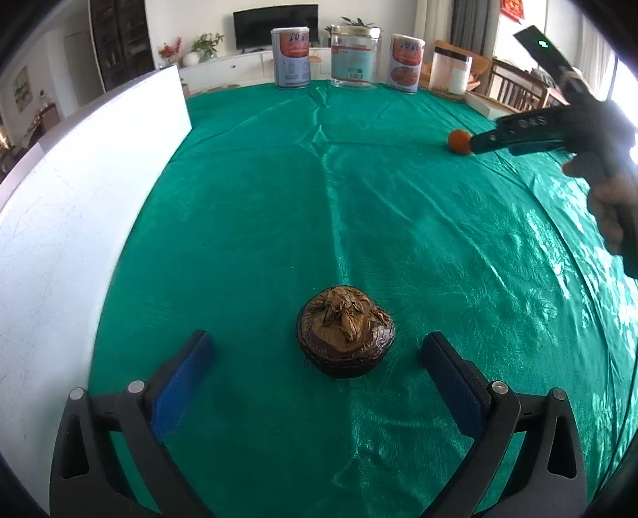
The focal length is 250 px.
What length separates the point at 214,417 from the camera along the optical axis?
0.087 metres

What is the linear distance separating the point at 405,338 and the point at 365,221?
79 millimetres

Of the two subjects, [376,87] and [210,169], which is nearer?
[210,169]

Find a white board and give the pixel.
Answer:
(59, 238)

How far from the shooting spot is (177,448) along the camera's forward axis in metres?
0.075

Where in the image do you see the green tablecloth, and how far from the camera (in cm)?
[320,190], 17.7 cm

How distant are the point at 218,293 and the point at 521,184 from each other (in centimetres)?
31.7

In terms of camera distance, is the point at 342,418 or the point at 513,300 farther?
the point at 513,300

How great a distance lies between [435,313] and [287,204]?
117 millimetres

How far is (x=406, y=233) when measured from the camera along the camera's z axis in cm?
15.3

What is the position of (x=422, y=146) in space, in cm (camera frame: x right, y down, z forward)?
(11.1, -12.2, 23.2)

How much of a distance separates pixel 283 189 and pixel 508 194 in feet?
0.711

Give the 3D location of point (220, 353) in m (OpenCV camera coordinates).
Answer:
(-0.047, 0.045, 0.106)

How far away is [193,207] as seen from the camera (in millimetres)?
168

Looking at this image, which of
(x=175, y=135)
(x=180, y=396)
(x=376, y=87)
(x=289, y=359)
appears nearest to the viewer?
(x=180, y=396)

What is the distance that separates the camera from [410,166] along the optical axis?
203 mm

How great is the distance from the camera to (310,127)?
247 millimetres

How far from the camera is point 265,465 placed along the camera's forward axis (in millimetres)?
76

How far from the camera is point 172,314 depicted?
11.7 cm
